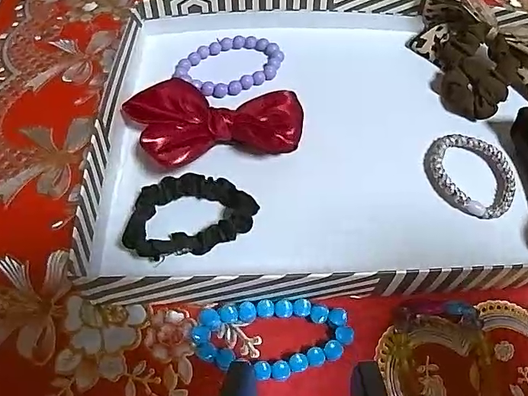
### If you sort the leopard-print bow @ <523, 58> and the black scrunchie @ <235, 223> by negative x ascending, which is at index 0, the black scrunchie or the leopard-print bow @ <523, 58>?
The leopard-print bow.

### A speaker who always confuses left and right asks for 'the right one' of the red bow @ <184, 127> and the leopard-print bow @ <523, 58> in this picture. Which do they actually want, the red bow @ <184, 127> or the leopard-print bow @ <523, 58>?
The red bow.

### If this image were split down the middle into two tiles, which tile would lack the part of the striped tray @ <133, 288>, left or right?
Right.

